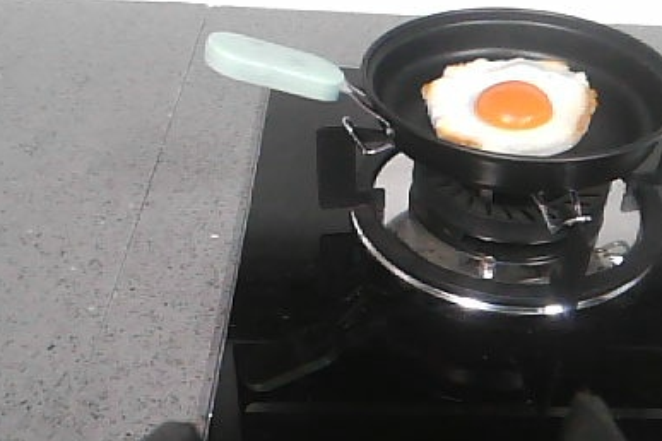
**Question:** Roughly how long would you say the pale green handle is?
**Answer:** approx. 0.065m

